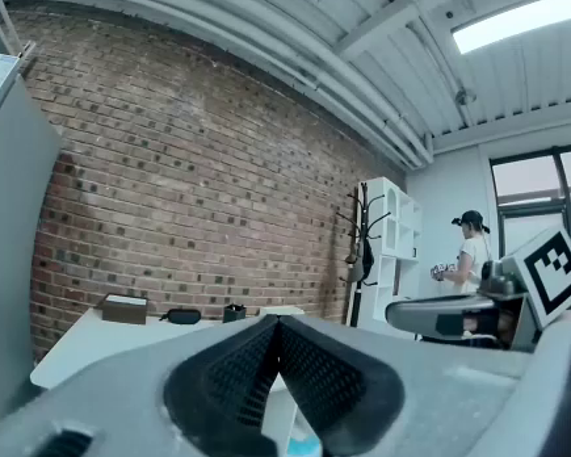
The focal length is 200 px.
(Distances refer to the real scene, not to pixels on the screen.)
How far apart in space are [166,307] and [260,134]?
1.205 meters

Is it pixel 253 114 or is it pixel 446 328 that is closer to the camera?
pixel 446 328

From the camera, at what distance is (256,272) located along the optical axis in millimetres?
1213

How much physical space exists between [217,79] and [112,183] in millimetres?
927

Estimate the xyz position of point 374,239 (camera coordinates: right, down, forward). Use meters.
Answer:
(0.716, 0.094, 1.524)

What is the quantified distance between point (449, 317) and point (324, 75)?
1700 mm

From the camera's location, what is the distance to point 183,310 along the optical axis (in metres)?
0.877

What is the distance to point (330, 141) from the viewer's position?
5.563 ft

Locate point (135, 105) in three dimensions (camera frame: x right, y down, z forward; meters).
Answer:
(-0.805, -0.657, 0.795)

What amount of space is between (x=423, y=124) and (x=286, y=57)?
2094 millimetres

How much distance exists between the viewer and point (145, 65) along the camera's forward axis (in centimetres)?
79.4

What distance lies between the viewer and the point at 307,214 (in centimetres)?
148.2

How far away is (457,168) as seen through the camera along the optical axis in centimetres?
210.1

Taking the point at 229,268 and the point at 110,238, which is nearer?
the point at 110,238

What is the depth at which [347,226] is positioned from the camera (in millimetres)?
1769

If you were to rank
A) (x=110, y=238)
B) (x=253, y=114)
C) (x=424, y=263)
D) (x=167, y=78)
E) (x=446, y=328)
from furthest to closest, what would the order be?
1. (x=424, y=263)
2. (x=253, y=114)
3. (x=167, y=78)
4. (x=110, y=238)
5. (x=446, y=328)

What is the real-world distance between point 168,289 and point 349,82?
207.5 cm

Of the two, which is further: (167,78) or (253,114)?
(253,114)

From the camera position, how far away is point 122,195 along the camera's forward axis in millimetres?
785

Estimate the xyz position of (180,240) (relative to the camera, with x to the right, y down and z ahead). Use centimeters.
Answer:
(-54.5, 6.9, 95.5)

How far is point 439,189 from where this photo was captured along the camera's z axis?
225.8 cm

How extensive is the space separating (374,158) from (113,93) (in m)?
2.475

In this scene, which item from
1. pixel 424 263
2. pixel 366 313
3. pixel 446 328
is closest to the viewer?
pixel 446 328
